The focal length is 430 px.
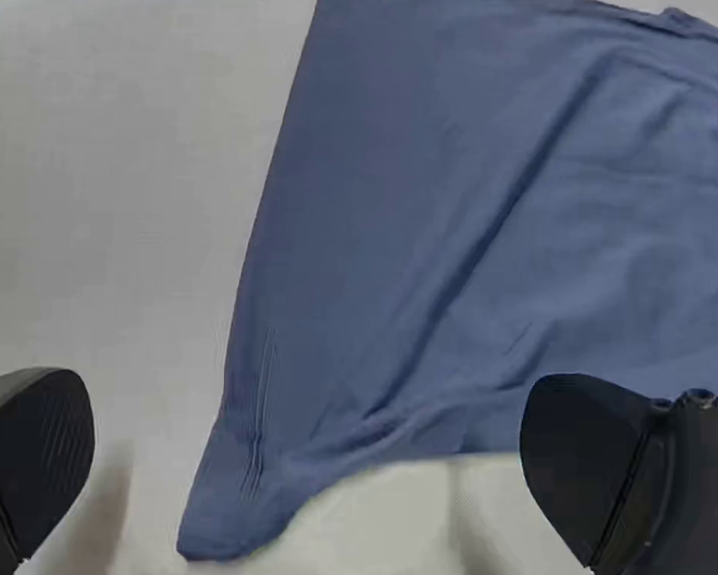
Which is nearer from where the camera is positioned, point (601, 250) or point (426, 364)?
point (426, 364)

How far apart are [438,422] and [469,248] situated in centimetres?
7.9

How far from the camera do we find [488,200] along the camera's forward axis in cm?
20.8

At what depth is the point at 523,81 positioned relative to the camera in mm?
268

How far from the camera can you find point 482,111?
0.805 ft

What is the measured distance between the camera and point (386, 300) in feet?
0.589

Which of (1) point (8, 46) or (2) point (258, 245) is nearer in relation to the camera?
(2) point (258, 245)

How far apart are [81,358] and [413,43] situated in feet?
0.959

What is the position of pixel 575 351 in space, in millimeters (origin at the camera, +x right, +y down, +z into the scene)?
(92, 32, 174)

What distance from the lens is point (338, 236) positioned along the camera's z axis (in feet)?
0.632

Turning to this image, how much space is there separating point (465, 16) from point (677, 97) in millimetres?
207

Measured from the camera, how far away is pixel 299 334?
0.556 ft

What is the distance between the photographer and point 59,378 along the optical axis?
0.262 feet

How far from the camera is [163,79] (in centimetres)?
23.9

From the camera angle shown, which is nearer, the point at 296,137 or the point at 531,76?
the point at 296,137

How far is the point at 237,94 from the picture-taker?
0.776 ft

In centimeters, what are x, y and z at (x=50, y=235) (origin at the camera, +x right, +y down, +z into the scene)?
(-14.8, -1.7, 17.3)

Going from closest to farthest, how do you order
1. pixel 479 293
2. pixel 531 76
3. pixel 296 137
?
pixel 479 293 < pixel 296 137 < pixel 531 76

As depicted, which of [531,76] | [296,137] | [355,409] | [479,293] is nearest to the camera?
[355,409]

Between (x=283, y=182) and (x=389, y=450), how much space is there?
0.132 metres

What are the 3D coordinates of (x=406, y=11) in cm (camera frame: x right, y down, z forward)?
(4.6, -22.7, 31.0)

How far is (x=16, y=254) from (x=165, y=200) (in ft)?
0.268

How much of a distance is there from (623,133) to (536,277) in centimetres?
15.1
